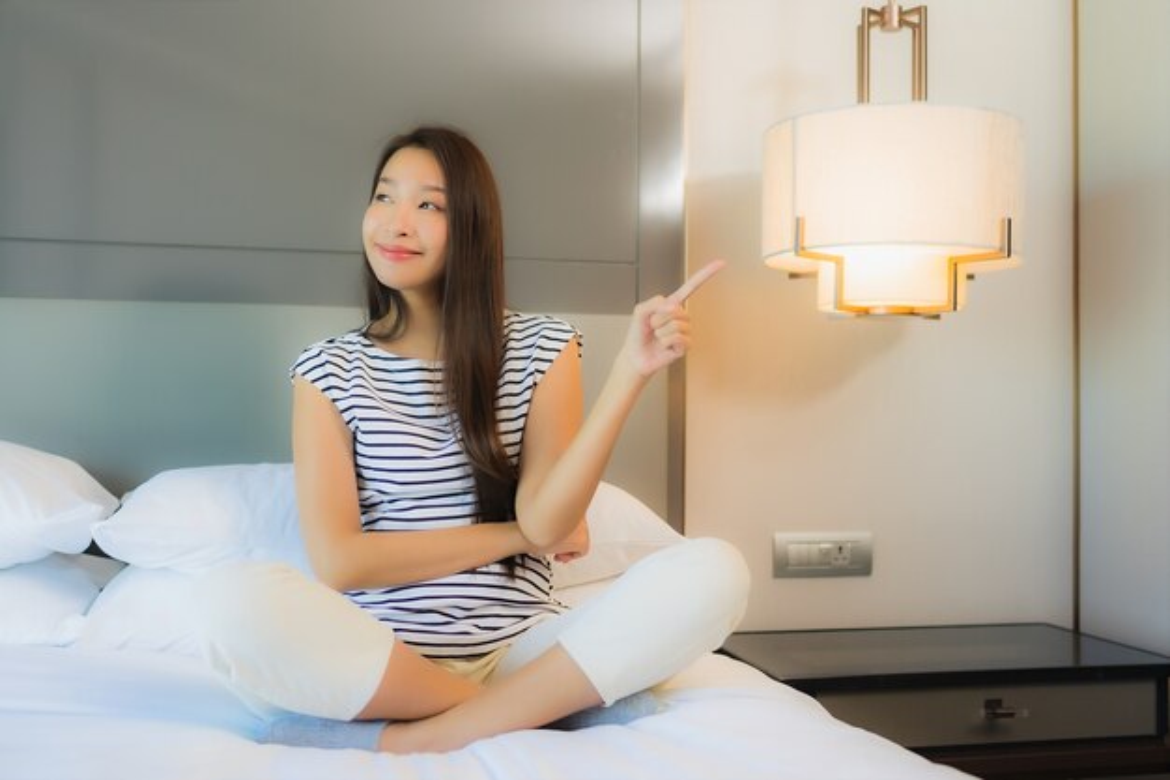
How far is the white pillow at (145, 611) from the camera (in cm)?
159.7
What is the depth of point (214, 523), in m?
1.672
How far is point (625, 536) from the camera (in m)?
1.852
